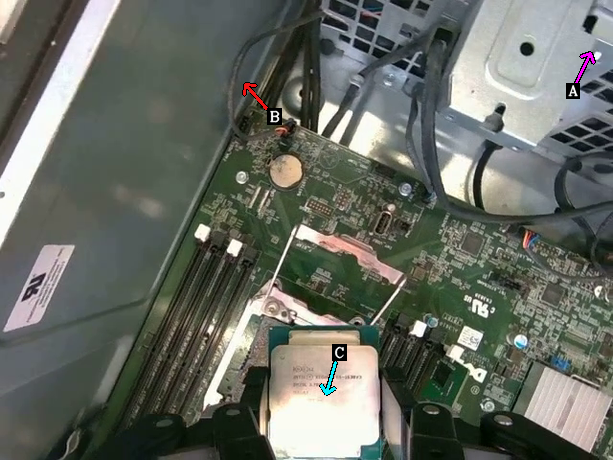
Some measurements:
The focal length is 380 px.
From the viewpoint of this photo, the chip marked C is 149 mm away.
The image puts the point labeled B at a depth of 221 mm.
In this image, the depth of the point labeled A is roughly 165 mm.
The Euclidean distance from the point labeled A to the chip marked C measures 185 mm.
